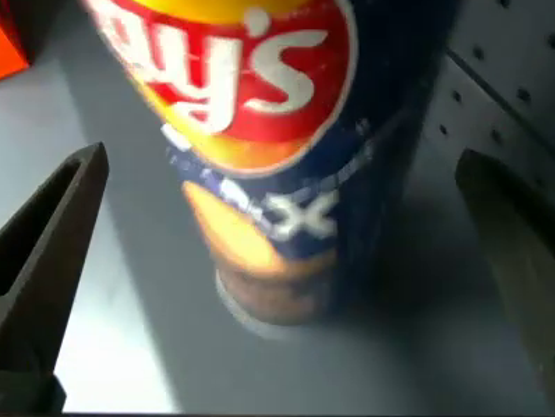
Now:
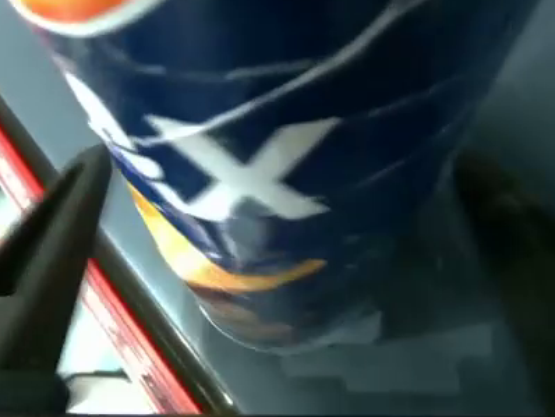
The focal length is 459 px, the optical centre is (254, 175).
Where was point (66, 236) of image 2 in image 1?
on the gripper
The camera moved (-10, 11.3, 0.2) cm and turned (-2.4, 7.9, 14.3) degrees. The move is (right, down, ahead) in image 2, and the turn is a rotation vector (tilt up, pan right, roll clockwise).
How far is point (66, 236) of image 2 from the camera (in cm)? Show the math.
Same point in image 1: it moves with the camera, so can't triangulate
Depth by eye ≈ 9.0 cm
